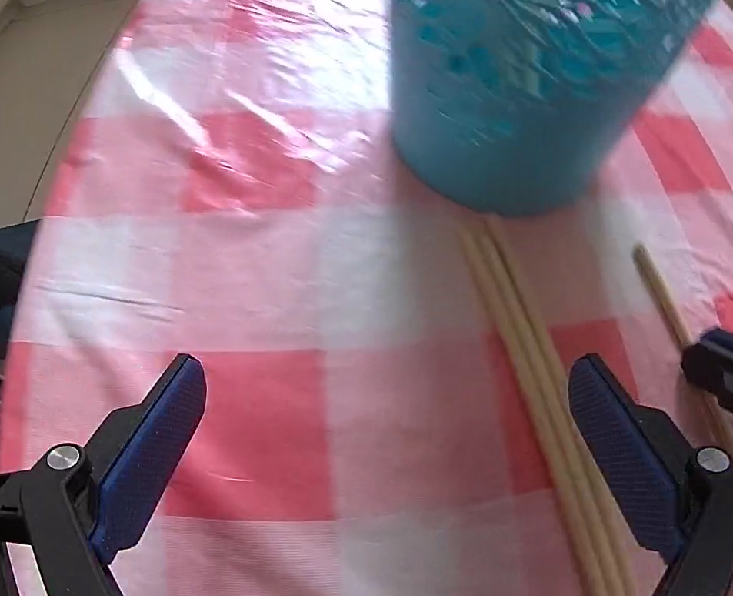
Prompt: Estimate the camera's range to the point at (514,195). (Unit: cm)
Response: 17 cm.

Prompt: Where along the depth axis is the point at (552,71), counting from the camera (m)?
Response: 0.11 m.

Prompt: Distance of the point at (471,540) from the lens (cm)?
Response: 13 cm.

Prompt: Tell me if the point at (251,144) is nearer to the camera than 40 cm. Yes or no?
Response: Yes.

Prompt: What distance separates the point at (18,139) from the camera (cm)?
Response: 74 cm.

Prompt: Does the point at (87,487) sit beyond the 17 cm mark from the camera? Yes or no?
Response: No.

